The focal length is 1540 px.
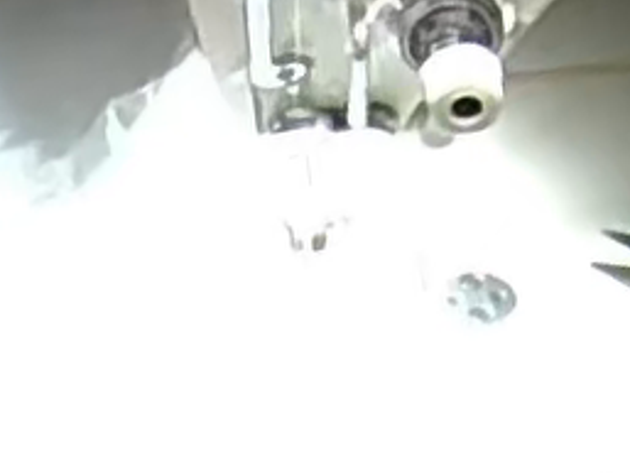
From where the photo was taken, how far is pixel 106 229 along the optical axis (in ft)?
1.446

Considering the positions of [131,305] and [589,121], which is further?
[589,121]

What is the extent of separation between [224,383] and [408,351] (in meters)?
0.053

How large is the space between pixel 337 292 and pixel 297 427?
44 mm

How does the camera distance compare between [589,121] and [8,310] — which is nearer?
[8,310]

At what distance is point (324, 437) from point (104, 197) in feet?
0.300

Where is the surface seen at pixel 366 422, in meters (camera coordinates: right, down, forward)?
(0.014, 0.051, 0.429)

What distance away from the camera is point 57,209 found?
439mm

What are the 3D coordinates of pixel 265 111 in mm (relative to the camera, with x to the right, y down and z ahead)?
(-13, -33, 404)

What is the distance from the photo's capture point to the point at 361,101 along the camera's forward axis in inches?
14.25

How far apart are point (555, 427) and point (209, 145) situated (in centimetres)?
12.6

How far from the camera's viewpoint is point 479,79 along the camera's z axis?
12.99 inches

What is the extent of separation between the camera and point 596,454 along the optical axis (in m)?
0.417

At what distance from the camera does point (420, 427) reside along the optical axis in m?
0.428

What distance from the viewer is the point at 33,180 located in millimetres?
440

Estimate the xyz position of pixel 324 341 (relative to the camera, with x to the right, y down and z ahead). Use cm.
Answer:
(0.3, 3.0, 44.3)

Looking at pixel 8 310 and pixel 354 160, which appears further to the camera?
pixel 354 160

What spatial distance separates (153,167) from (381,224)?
70 mm

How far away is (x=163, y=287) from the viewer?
43.9 cm

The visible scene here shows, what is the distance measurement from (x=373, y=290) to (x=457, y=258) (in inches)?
1.08

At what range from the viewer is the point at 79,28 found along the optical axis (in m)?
0.479
